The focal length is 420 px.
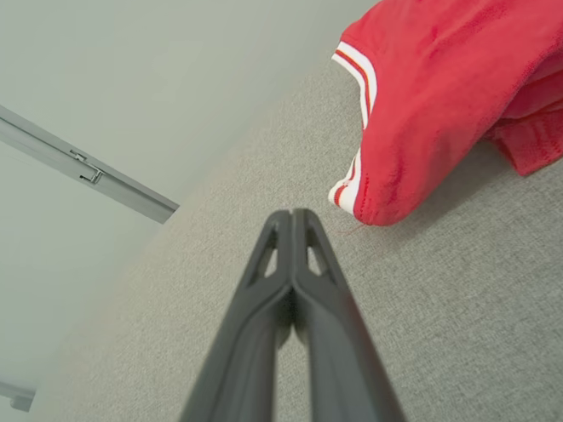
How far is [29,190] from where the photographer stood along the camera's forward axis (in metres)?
0.852

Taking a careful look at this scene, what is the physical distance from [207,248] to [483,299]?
0.863 ft

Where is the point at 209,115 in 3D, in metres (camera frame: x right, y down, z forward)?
(-0.134, -0.182, 0.788)

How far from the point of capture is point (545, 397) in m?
0.149

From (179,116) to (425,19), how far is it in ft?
2.160

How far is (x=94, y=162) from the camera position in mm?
832

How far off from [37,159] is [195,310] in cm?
64.5

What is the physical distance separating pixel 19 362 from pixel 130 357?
1.035m

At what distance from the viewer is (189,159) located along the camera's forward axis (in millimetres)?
849

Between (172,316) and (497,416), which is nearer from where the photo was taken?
(497,416)

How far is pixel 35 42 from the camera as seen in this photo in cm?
67.5

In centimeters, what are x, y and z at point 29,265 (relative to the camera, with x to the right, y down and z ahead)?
(-58.7, 12.8, 97.8)

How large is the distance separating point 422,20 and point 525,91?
0.056 m

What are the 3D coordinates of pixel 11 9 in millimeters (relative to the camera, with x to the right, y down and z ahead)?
(-428, -319, 637)

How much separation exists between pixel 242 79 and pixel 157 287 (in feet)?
1.446

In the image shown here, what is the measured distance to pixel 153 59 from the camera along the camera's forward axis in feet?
2.338

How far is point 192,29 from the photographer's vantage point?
2.244 ft

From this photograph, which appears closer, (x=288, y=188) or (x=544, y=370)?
(x=544, y=370)

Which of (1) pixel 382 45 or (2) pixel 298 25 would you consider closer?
(1) pixel 382 45

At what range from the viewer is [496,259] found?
17.8cm

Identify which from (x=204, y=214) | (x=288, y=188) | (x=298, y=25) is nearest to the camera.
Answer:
(x=288, y=188)

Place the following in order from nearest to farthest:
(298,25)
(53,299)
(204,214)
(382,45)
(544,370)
(544,370) < (382,45) < (204,214) < (298,25) < (53,299)

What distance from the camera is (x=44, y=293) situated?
104.0cm
